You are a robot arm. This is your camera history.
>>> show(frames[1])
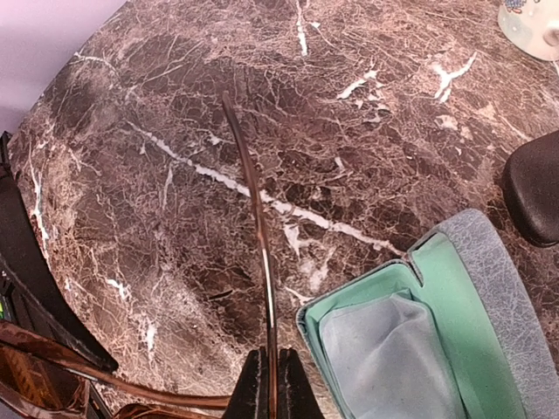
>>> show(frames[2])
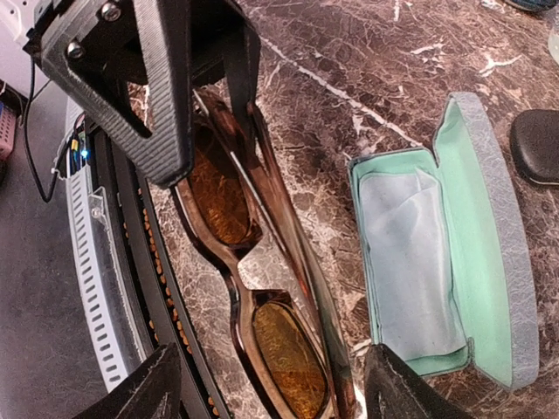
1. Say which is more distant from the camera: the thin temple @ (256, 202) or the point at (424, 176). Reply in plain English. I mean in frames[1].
In terms of distance to the camera, between the thin temple @ (256, 202) and the point at (424, 176) the larger belongs to the thin temple @ (256, 202).
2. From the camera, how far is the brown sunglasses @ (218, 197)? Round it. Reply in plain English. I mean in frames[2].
The brown sunglasses @ (218, 197) are at a depth of 10 centimeters.
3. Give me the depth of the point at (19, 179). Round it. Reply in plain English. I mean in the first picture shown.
The range from the camera to the point at (19, 179) is 31 centimeters.
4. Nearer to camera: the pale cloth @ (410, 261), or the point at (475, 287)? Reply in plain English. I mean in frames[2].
From the camera's viewpoint, the closer of the pale cloth @ (410, 261) and the point at (475, 287) is the point at (475, 287).
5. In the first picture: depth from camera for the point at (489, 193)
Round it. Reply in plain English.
Looking through the camera, the point at (489, 193) is about 15 centimeters away.
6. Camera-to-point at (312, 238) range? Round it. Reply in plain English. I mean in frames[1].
In camera coordinates, the point at (312, 238) has a depth of 18 centimeters.
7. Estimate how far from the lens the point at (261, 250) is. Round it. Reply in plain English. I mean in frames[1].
The camera sees the point at (261, 250) at a depth of 18 centimeters.
